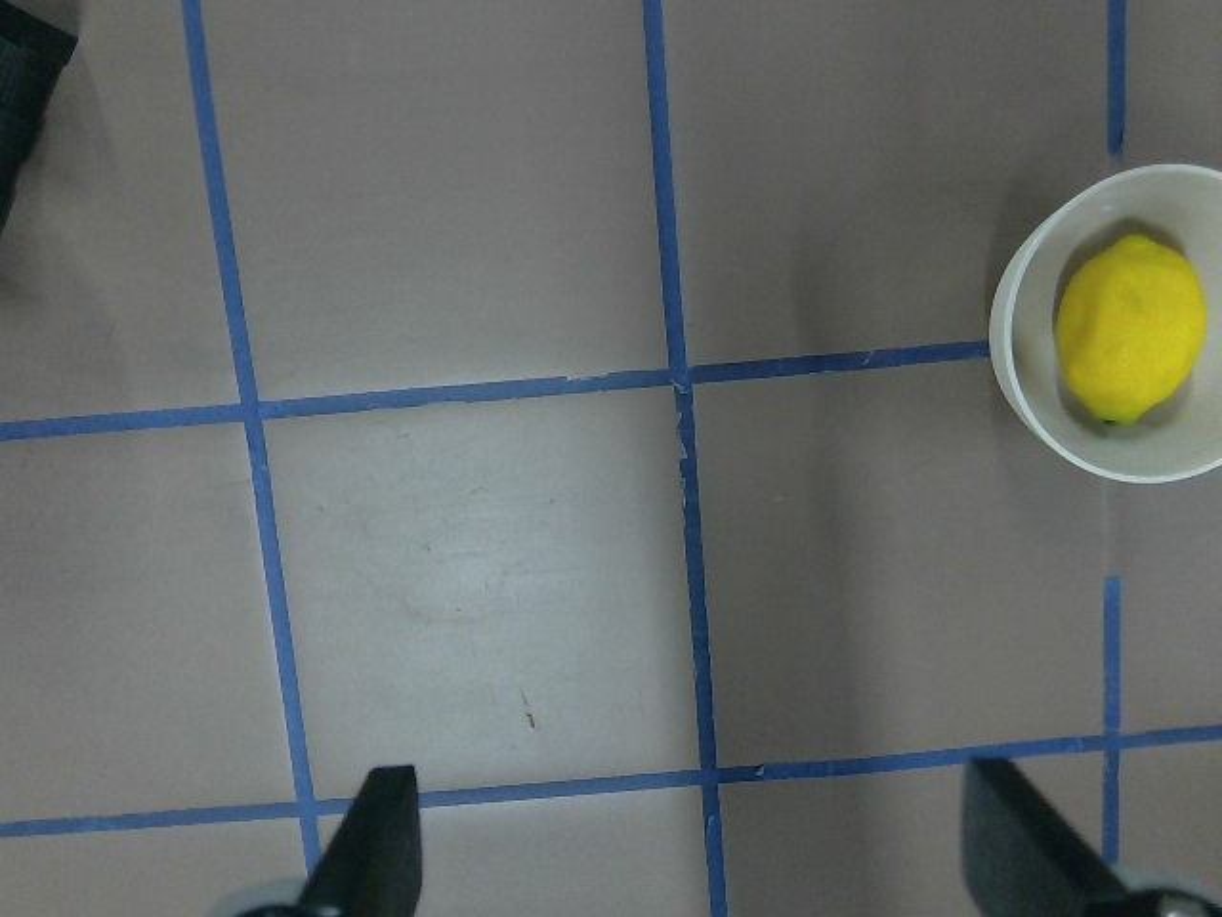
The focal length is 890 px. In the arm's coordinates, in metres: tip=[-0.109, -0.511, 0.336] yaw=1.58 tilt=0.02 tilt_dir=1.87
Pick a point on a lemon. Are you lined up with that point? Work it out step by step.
Lemon: pixel (1131, 323)
Where the gripper would land: (634, 498)
Error right in the image ≈ 0.242 m
Error up in the image ≈ 0.091 m
Image right, in the arm's axes = (cos(yaw), sin(yaw)) = (cos(1.58), sin(1.58)) = (-0.009, 1.000)
Image up, in the arm's axes = (-sin(yaw), cos(yaw)) = (-1.000, -0.009)
Move = error right · image right + error up · image up = 0.242 · (-0.009, 1.000) + 0.091 · (-1.000, -0.009) = (-0.093, 0.241) m
Target = tip + move = (-0.109, -0.511) + (-0.093, 0.241) = (-0.202, -0.270) m
Distance to move = √((-0.093)² + 0.241²) = 0.258 m
Lined up (within 0.02 m)? 0.258 ≥ 0.02, so no
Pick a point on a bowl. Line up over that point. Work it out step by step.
Bowl: pixel (1165, 201)
Where the gripper would land: (634, 498)
Error right in the image ≈ 0.266 m
Error up in the image ≈ 0.152 m
Image right, in the arm's axes = (cos(yaw), sin(yaw)) = (cos(1.58), sin(1.58)) = (-0.009, 1.000)
Image up, in the arm's axes = (-sin(yaw), cos(yaw)) = (-1.000, -0.009)
Move = error right · image right + error up · image up = 0.266 · (-0.009, 1.000) + 0.152 · (-1.000, -0.009) = (-0.154, 0.265) m
Target = tip + move = (-0.109, -0.511) + (-0.154, 0.265) = (-0.263, -0.246) m
Distance to move = √((-0.154)² + 0.265²) = 0.306 m
Lined up already (within 0.02 m)? 0.306 ≥ 0.02, so no
